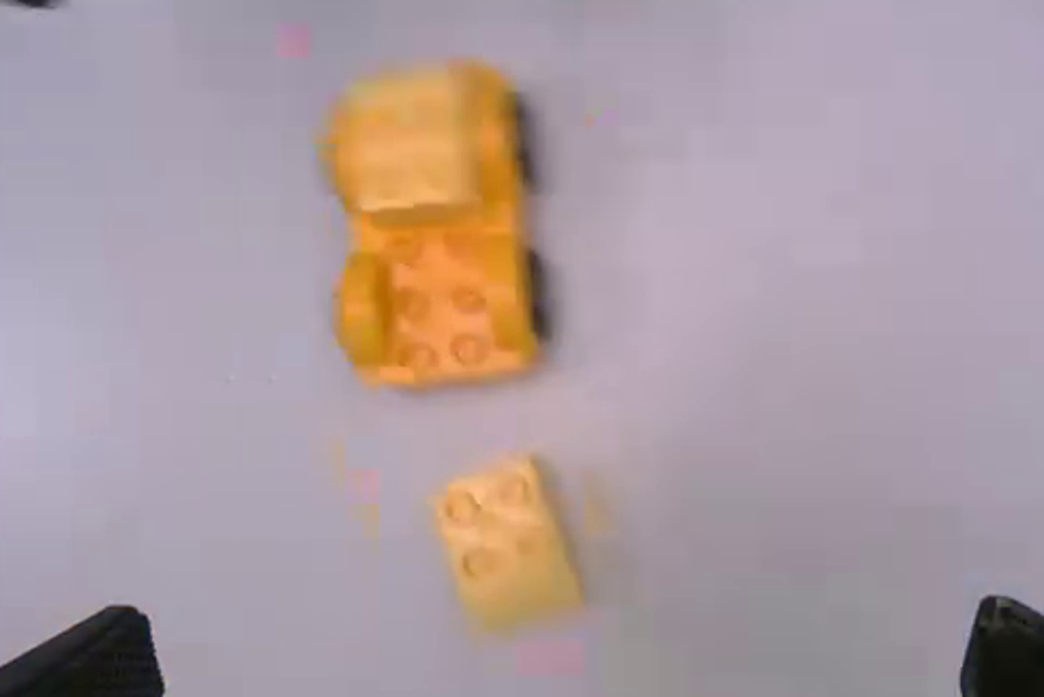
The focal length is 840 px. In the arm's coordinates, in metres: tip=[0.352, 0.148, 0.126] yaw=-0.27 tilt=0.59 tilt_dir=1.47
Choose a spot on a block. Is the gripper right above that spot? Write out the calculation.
Block: at (515, 577)
Where the gripper would land: (625, 524)
Error right in the image ≈ -0.030 m
Error up in the image ≈ -0.014 m
Image right, in the arm's axes = (cos(yaw), sin(yaw)) = (cos(-0.27), sin(-0.27)) = (0.964, -0.267)
Image up, in the arm's axes = (-sin(yaw), cos(yaw)) = (0.267, 0.964)
Move = error right · image right + error up · image up = -0.030 · (0.964, -0.267) + (-0.014) · (0.267, 0.964) = (-0.033, -0.005) m
Goal = tip + move = (0.352, 0.148) + (-0.033, -0.005) = (0.319, 0.143) m
Length of the move = √((-0.033)² + (-0.005)²) = 0.033 m
Lined up (within 0.02 m)? 0.033 ≥ 0.02, so no
